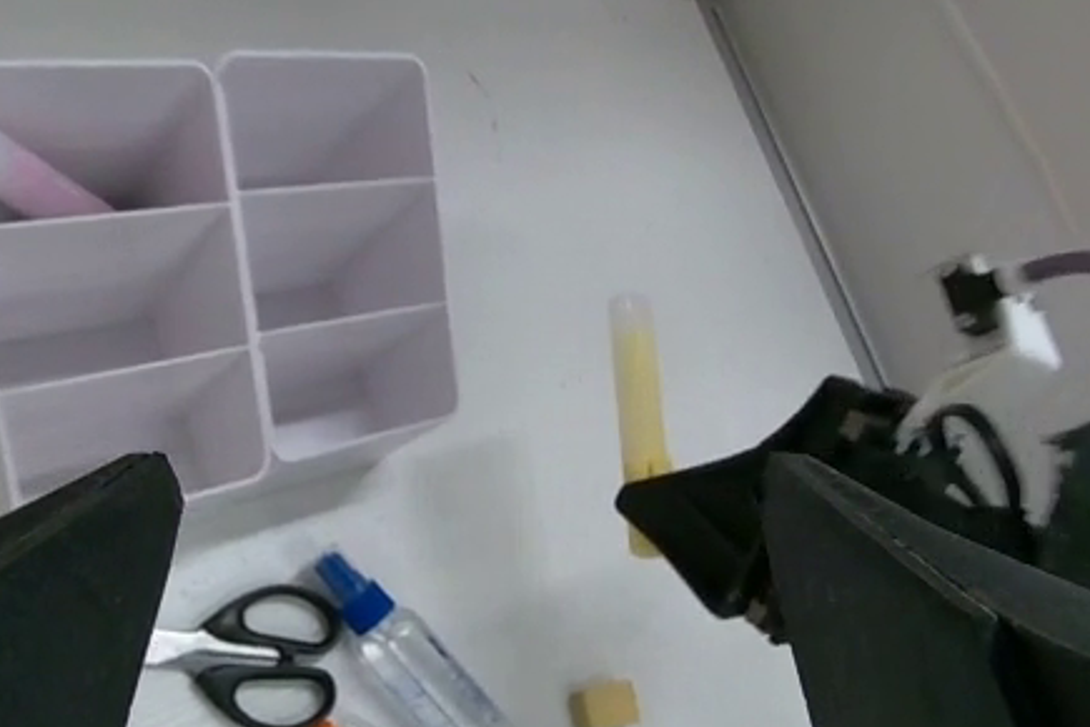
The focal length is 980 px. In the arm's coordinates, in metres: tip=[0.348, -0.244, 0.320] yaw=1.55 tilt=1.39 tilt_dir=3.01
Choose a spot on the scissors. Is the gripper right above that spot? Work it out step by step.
Scissors: pixel (229, 655)
Where the gripper would land: (77, 712)
Gap right in the picture ~ 0.055 m
Gap up in the picture ~ 0.027 m
Picture right, in the arm's axes = (cos(yaw), sin(yaw)) = (cos(1.55), sin(1.55)) = (0.021, 1.000)
Picture up, in the arm's axes = (-sin(yaw), cos(yaw)) = (-1.000, 0.021)
Move = gap right * picture right + gap up * picture up = 0.055 * (0.021, 1.000) + 0.027 * (-1.000, 0.021) = (-0.026, 0.056) m
Goal = tip + move = (0.348, -0.244) + (-0.026, 0.056) = (0.322, -0.188) m
Length of the move = sqrt((-0.026)**2 + 0.056**2) = 0.062 m
Lined up (within 0.02 m)? 0.062 >= 0.02, so no
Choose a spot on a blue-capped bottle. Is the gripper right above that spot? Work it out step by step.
Blue-capped bottle: pixel (429, 690)
Where the gripper would land: (77, 712)
Gap right in the picture ~ 0.147 m
Gap up in the picture ~ 0.019 m
Picture right, in the arm's axes = (cos(yaw), sin(yaw)) = (cos(1.55), sin(1.55)) = (0.021, 1.000)
Picture up, in the arm's axes = (-sin(yaw), cos(yaw)) = (-1.000, 0.021)
Move = gap right * picture right + gap up * picture up = 0.147 * (0.021, 1.000) + 0.019 * (-1.000, 0.021) = (-0.016, 0.147) m
Goal = tip + move = (0.348, -0.244) + (-0.016, 0.147) = (0.332, -0.097) m
Length of the move = sqrt((-0.016)**2 + 0.147**2) = 0.148 m
Lined up (within 0.02 m)? 0.148 >= 0.02, so no
